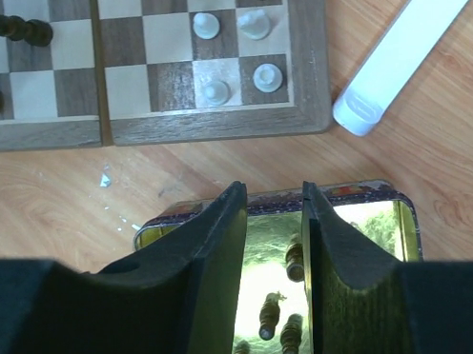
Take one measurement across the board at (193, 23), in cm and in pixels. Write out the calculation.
Actual size ≈ 14.3 cm
Endpoints: (100, 29), (324, 15)
Size in pixels = √((324 − 100)² + (29 − 15)²) = 224 px
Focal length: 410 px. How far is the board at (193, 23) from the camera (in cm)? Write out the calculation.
Distance = focal length × actual size ÷ size in pixels = 410 × 14.3 ÷ 224 = 26.2 cm
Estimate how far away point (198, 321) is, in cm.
7.2
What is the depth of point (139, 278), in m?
0.062
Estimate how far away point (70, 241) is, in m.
0.302
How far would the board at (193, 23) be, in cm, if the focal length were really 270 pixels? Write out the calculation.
Distance = focal length × actual size ÷ size in pixels = 270 × 14.3 ÷ 224 = 17.2 cm
